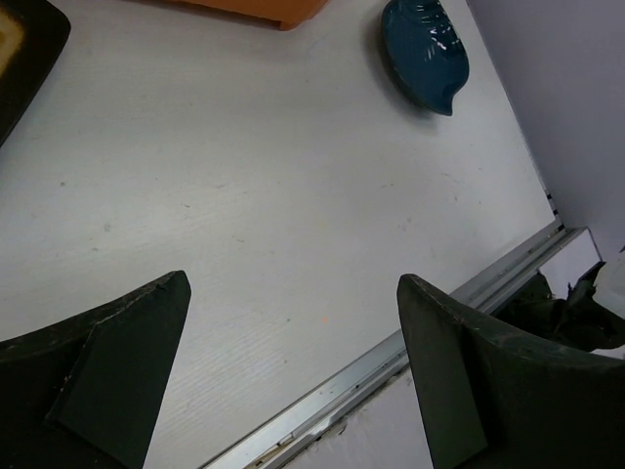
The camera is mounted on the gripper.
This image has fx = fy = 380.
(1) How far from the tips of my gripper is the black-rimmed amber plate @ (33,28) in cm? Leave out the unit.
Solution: 29.2
